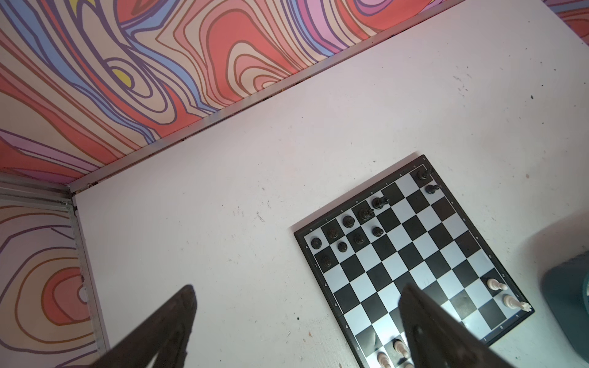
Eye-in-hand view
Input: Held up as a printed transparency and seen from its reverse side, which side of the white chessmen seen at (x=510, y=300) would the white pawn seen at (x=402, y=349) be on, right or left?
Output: Right
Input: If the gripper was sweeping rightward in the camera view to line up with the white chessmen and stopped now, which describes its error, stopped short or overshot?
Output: Stopped short
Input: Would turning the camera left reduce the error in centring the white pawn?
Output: No
